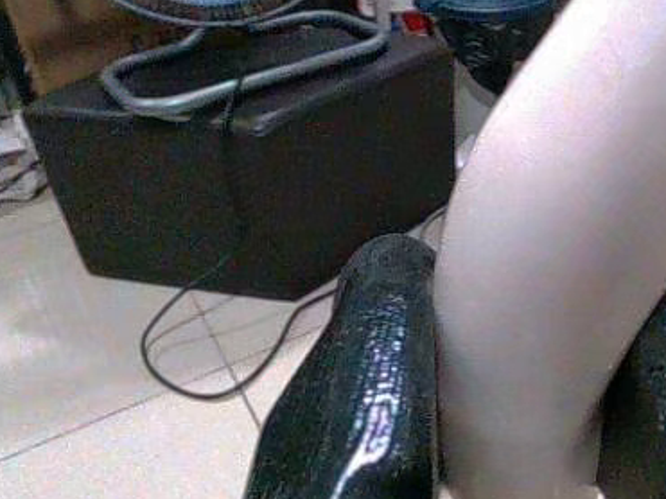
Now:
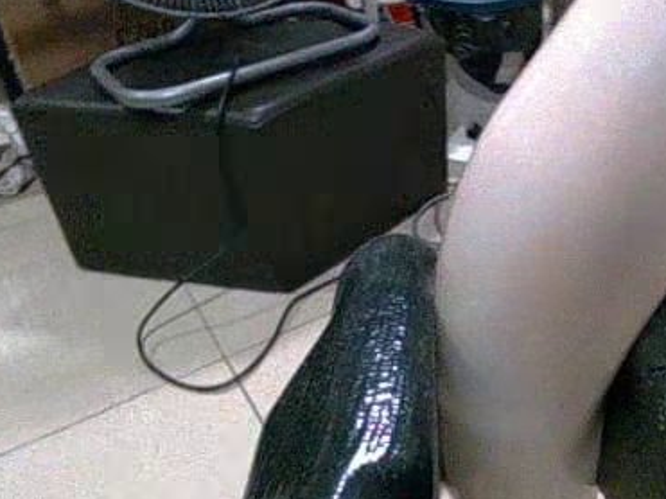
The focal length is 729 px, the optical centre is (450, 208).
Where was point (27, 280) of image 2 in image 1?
[37, 285]
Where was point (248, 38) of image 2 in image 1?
[256, 47]
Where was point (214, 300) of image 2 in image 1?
[219, 307]
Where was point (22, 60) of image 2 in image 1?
[38, 67]
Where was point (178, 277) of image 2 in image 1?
[184, 283]
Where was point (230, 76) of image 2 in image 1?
[236, 84]
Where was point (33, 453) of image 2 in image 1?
[35, 457]
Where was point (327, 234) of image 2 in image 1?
[333, 242]
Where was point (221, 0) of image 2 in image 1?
[229, 9]
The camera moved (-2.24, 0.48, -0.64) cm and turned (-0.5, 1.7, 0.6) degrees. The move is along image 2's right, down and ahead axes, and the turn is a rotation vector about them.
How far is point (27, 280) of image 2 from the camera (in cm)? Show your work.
Match in image 1: (37, 285)
Lens distortion: small
With the camera's turn undone = (37, 285) rotated by (0.5, -1.7, -0.6) degrees = (9, 284)
Disparity in x = 9 - 27 = -18 px
Pixels from centre = 9 - 450 = -441 px
Depth = (focal length × move right - pixels from centre × move ahead) / disparity = (729 × (-2.24) - (-441) × (-0.64)) / (-18) = (-1632.96 - 282.24) / (-18) = -1915.2 / (-18) = 106.4 cm
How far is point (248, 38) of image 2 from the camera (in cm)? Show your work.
Match in image 1: (256, 47)
Lens distortion: small
With the camera's turn undone = (256, 47) rotated by (0.5, -1.7, -0.6) degrees = (231, 41)
Disparity in x = 231 - 248 = -17 px
Pixels from centre = 231 - 450 = -219 px
Depth = (focal length × move right - pixels from centre × move ahead) / disparity = (729 × (-2.24) - (-219) × (-0.64)) / (-17) = (-1632.96 - 140.16) / (-17) = -1773.12 / (-17) = 104.3 cm
